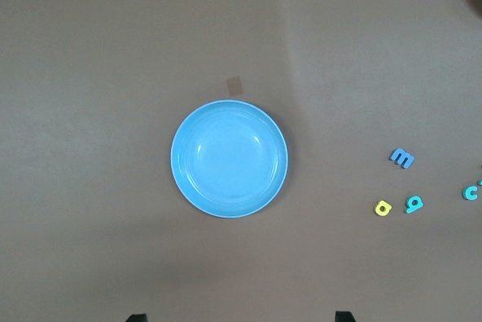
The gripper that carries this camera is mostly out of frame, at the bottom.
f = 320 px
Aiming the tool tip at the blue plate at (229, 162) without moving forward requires 2.0 in to the left and 3.6 in up.
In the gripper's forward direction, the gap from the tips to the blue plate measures 15.6 in.
